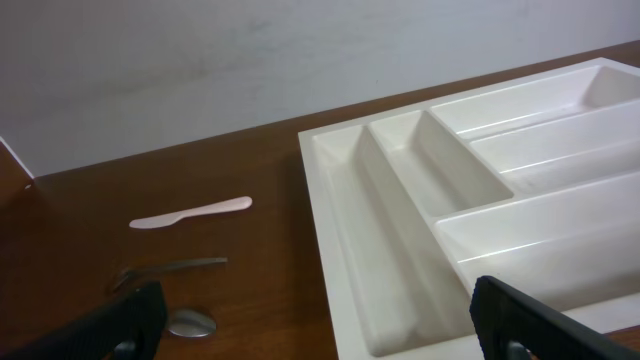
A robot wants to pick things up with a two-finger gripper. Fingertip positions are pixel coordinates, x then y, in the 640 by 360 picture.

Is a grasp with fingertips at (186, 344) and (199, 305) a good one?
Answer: Yes

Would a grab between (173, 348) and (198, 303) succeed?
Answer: Yes

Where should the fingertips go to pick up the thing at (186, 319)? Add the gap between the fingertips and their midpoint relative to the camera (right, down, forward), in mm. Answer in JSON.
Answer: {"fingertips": [[185, 348], [200, 301]], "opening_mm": 45, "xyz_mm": [-113, 127, 286]}

